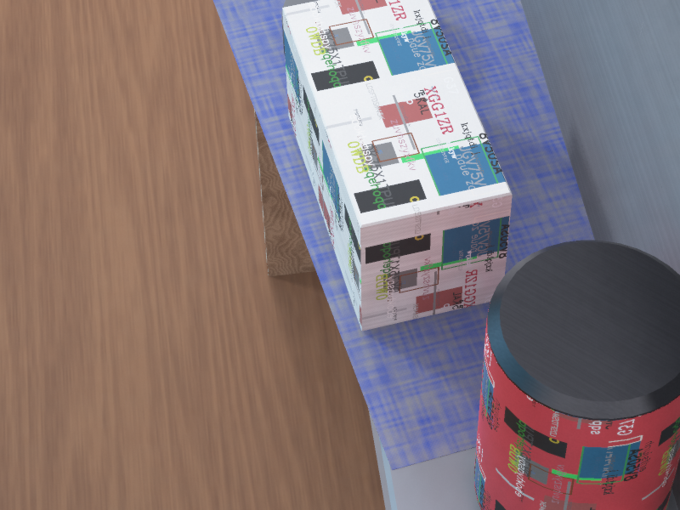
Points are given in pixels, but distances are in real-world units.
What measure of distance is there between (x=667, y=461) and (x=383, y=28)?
0.743ft

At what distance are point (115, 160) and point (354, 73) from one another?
105.5 cm

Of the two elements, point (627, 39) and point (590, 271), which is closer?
point (590, 271)

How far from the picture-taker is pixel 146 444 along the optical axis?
1.548 m

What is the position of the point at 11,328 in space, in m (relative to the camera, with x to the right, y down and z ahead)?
(-0.302, 0.068, 1.627)

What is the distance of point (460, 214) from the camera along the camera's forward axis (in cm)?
68.2

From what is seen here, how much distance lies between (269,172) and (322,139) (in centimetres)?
82.8

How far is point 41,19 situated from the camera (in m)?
1.874

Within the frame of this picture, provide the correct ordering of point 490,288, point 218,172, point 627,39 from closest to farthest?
point 627,39 < point 490,288 < point 218,172

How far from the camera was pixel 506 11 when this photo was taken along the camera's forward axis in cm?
83.9

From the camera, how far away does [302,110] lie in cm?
75.5

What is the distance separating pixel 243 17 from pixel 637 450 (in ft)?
1.107

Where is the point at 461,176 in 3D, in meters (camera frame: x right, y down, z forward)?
(0.047, -0.030, 0.686)

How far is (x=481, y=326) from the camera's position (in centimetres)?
72.7

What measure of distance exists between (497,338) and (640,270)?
57 millimetres

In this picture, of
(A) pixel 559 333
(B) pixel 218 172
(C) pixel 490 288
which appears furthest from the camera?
(B) pixel 218 172

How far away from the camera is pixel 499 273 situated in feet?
2.361

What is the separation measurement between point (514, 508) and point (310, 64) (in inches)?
8.04

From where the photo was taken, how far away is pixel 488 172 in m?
0.687

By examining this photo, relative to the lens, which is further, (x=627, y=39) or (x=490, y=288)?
(x=490, y=288)

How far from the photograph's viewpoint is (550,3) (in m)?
0.780

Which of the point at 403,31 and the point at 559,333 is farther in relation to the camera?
the point at 403,31

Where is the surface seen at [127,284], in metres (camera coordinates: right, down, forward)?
(-0.199, 0.027, 1.656)
